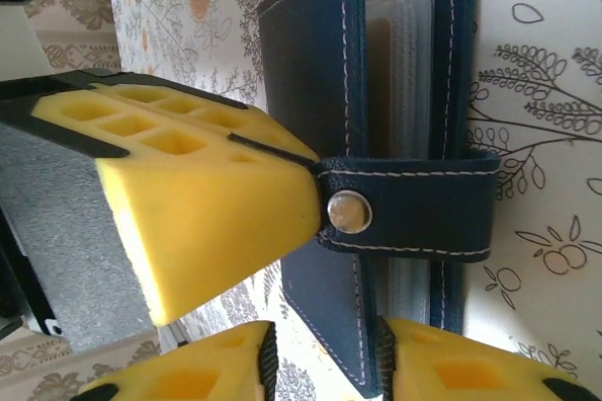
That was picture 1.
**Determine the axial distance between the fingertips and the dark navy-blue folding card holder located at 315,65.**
~2.6 cm

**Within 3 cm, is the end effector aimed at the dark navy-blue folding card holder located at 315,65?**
No

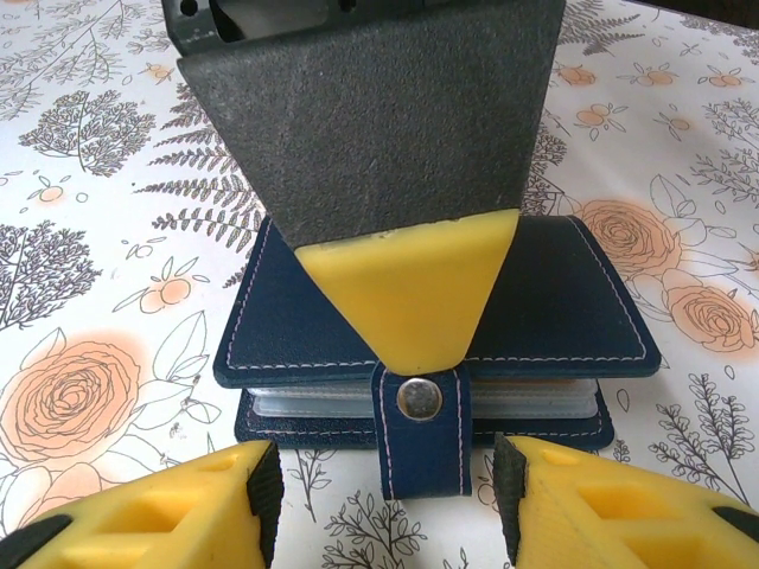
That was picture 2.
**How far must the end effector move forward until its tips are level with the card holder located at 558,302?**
~3.5 cm

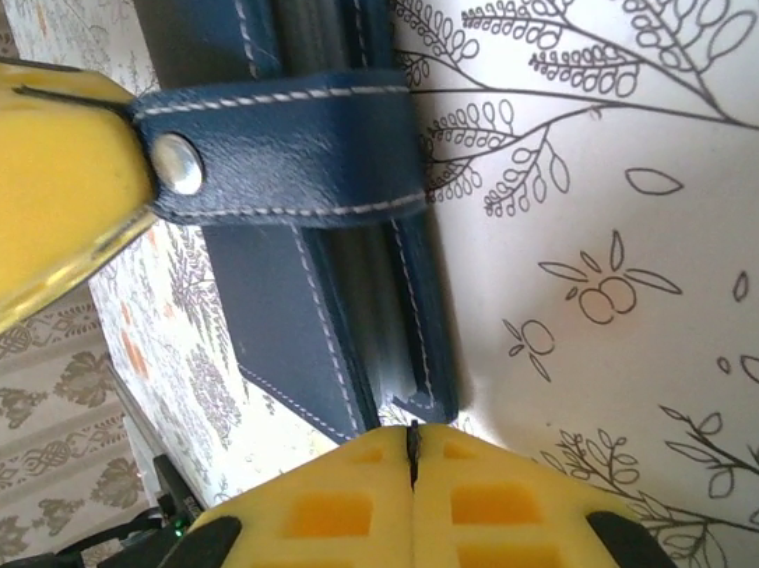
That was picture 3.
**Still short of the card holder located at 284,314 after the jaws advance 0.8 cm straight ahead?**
Yes

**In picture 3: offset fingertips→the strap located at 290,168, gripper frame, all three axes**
Left by 1.7 cm, up by 5.0 cm, forward by 0.1 cm

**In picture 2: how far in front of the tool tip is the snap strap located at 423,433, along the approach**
~0.8 cm

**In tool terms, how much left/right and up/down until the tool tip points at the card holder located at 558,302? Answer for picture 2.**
Right by 4.4 cm, up by 1.8 cm

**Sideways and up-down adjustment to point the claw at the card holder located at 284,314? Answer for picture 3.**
Left by 2.4 cm, up by 1.5 cm

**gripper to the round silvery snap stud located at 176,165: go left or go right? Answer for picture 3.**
Left

